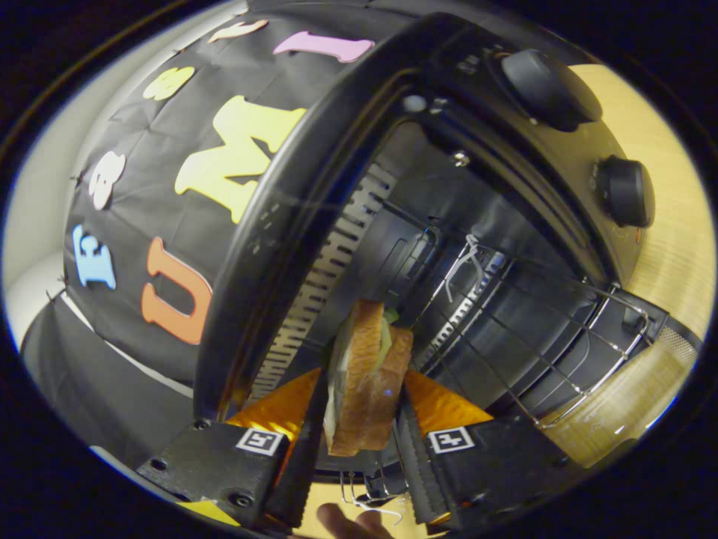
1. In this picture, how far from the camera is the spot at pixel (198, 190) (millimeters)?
Approximately 481 millimeters.
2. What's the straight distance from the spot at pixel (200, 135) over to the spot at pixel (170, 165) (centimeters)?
approx 13.0 centimeters
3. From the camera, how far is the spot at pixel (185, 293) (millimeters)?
Roughly 521 millimeters from the viewpoint.
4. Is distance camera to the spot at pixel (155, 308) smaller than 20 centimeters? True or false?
False.
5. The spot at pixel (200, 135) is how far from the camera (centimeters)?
Estimated at 45.8 centimeters.
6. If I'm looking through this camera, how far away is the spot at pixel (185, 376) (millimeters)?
That's 575 millimeters.
